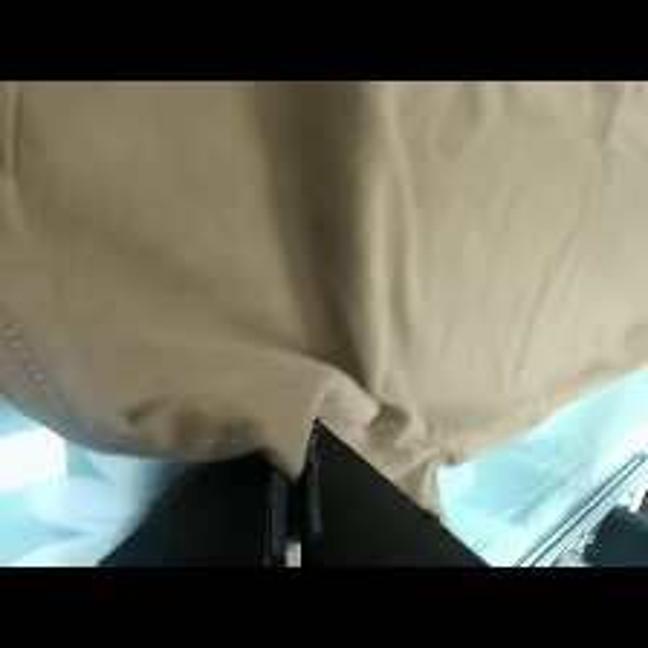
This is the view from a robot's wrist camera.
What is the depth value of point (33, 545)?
About 172 millimeters.
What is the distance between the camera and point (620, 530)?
About 632 millimeters.
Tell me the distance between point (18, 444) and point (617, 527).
About 612 millimeters.
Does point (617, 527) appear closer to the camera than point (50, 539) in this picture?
No.
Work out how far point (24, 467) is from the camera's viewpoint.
About 162 millimeters.
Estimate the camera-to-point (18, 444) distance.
About 159 millimeters.
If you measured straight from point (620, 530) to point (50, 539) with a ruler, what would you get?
About 591 millimeters.
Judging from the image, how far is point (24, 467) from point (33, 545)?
About 23 millimeters.
